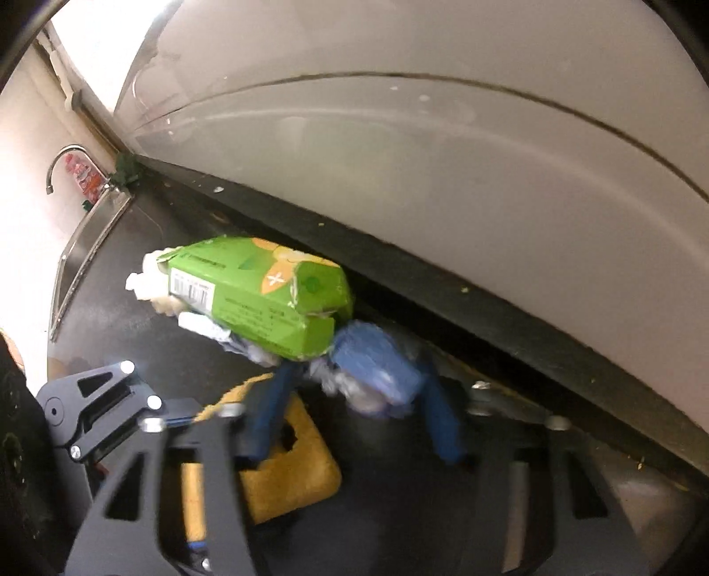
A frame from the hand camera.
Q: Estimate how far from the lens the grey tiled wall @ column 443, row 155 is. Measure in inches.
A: 2.2 inches
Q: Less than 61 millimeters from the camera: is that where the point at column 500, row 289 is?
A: no
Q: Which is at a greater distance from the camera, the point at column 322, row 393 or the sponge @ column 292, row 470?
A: the point at column 322, row 393
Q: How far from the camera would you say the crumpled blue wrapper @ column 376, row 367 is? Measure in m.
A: 0.097 meters
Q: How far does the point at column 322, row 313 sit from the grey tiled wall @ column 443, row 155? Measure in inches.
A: 2.7 inches
